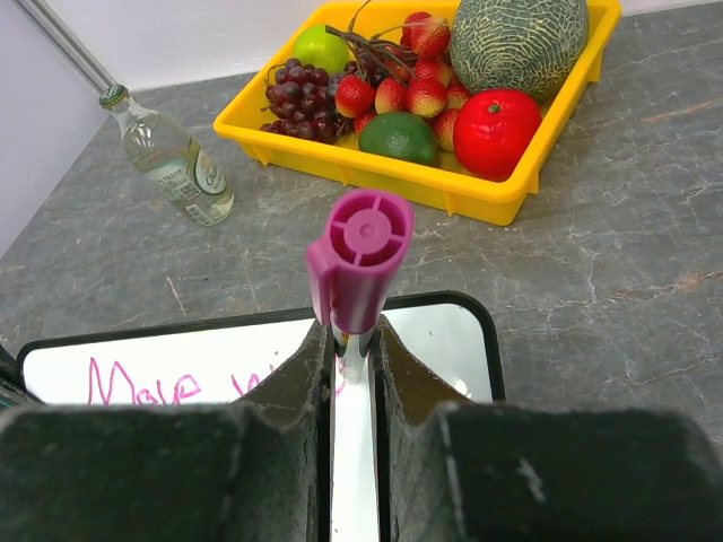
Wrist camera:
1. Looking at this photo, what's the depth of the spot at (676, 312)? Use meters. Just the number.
0.298
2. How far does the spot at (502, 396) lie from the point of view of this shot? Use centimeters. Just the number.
19.4
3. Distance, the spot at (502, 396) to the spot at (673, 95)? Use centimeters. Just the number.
37.1
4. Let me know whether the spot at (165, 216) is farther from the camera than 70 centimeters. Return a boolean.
false
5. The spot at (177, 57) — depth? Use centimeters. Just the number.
74.0
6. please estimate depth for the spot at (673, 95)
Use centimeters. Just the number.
39.7
